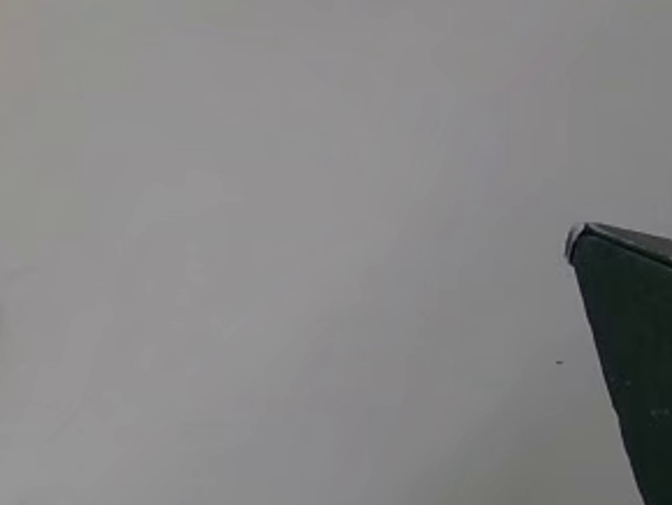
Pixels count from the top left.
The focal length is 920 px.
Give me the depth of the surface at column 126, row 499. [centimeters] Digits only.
20.9
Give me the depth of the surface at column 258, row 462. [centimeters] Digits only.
20.9
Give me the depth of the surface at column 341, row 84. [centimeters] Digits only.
25.6
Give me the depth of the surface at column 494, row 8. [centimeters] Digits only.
26.0
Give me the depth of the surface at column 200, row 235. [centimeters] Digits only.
24.0
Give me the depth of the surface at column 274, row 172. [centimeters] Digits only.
24.6
